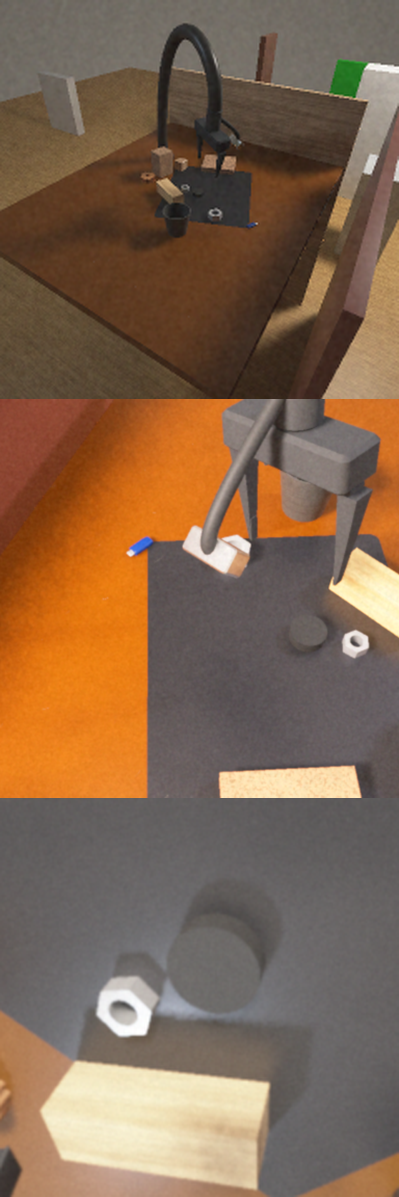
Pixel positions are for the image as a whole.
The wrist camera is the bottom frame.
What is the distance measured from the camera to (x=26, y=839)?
213 mm

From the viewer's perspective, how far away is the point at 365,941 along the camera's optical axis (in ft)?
0.64

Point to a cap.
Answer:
(216, 963)

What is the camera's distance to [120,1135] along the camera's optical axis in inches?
9.50

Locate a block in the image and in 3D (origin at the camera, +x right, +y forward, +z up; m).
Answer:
[162, 1123], at (-0.019, 0.231, -0.067)

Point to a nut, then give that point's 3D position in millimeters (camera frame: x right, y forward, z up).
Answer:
(124, 1015), at (-39, 243, -12)

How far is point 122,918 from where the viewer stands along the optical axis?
22.0 cm

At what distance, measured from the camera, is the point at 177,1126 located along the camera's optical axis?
22.8 cm

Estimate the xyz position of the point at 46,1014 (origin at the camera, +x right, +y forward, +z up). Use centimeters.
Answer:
(-8.6, 26.6, -1.2)

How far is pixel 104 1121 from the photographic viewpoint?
238 millimetres

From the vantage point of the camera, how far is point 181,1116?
234mm

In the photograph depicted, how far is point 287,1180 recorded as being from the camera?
0.29 metres
